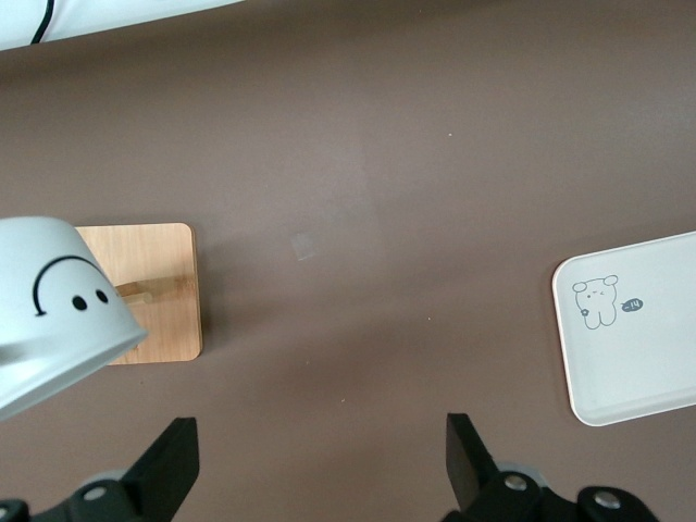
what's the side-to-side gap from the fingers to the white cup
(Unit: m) 0.149 m to the left.
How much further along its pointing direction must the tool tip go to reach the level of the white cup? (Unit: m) ~0.072 m.
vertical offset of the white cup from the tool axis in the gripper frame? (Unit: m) 0.025 m up.
